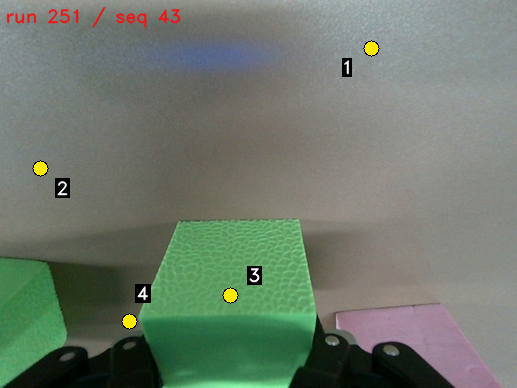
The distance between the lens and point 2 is 144 mm.
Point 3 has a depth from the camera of 113 mm.
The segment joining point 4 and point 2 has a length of 103 mm.
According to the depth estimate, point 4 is 189 mm from the camera.
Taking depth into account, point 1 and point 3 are 108 mm apart.
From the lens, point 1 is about 120 mm away.
